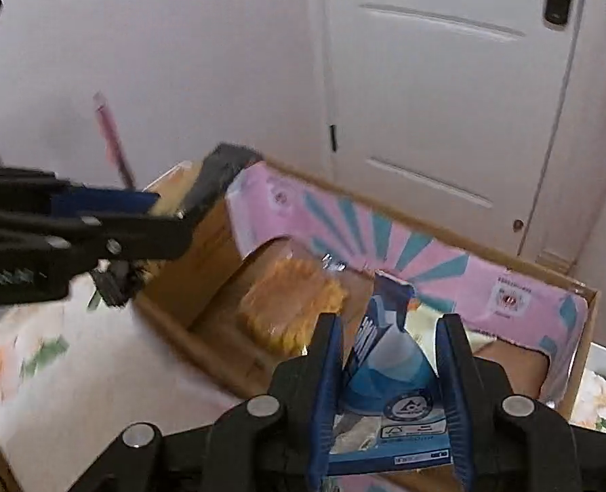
Quick one: the surface at (470, 272) nearer the lens than the surface at (124, 196)? Yes or no?
no
The surface at (82, 78) from the surface at (487, 181), distance? Measure in meters. Just the number.
1.136
Range to the surface at (74, 303)? Measure in meters. Just the number.
0.427
Camera-to-surface at (487, 181) range? Measure in meters. Just the number.
1.166
Please compute the straight-line distance between the surface at (124, 196) and the surface at (470, 272). Measure in meters. Just the number.
0.230
